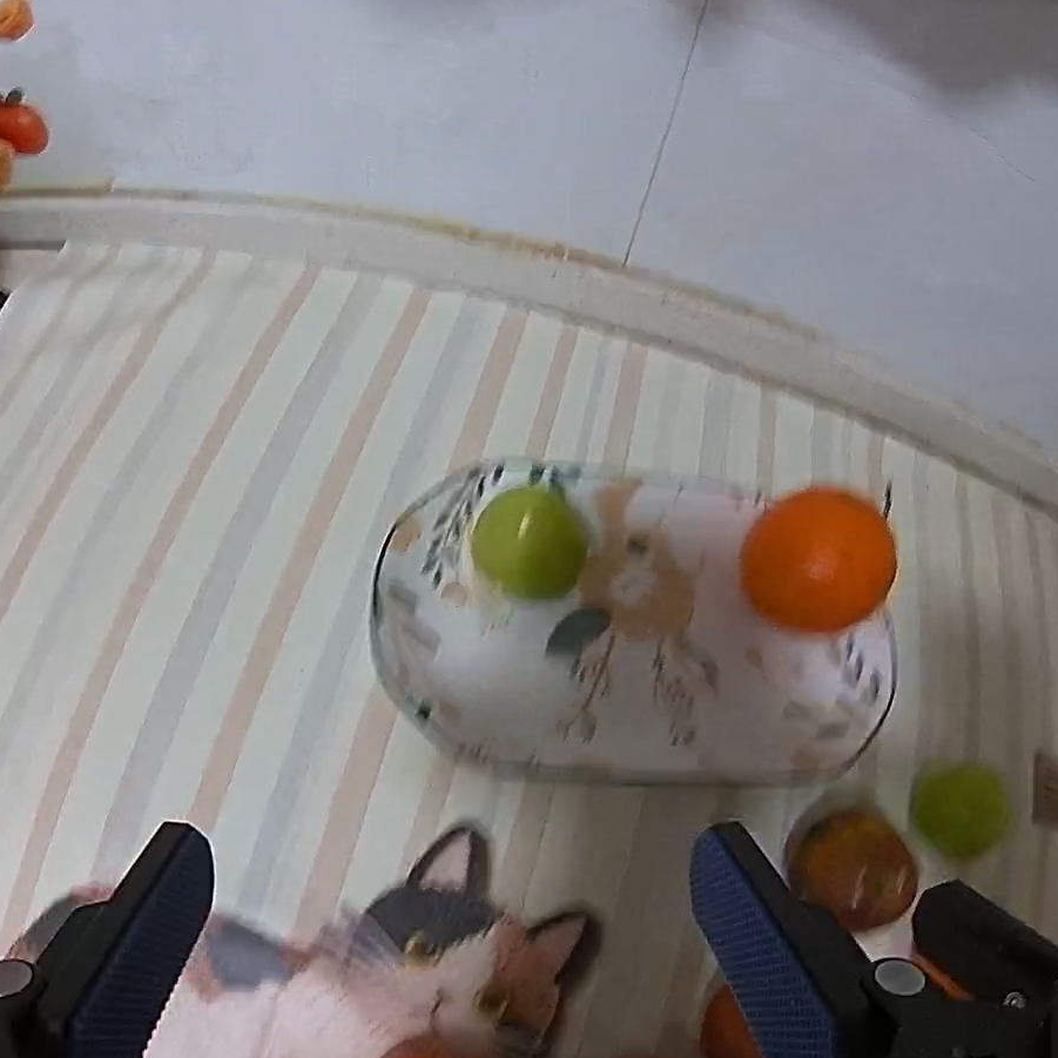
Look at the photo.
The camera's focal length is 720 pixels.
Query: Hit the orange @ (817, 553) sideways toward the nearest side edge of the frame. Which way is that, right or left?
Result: Right
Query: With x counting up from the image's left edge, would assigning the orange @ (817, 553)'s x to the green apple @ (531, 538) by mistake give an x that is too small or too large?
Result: Too large
